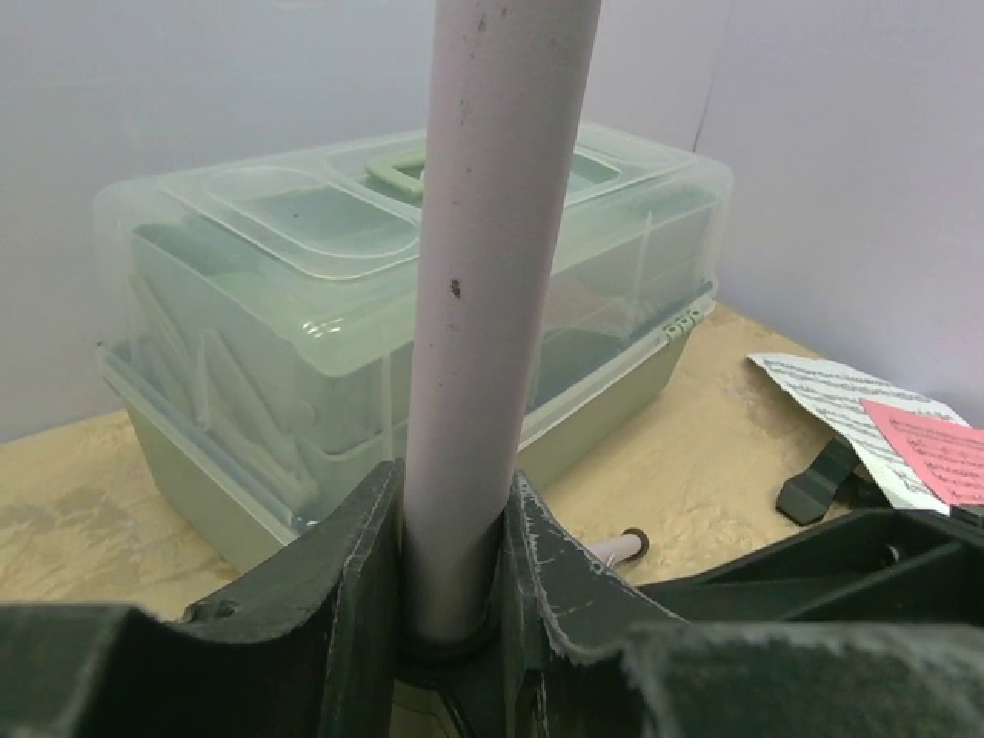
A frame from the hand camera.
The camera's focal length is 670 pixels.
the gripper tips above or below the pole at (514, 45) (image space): Below.
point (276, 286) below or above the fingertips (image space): Above.
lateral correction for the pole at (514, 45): Right.
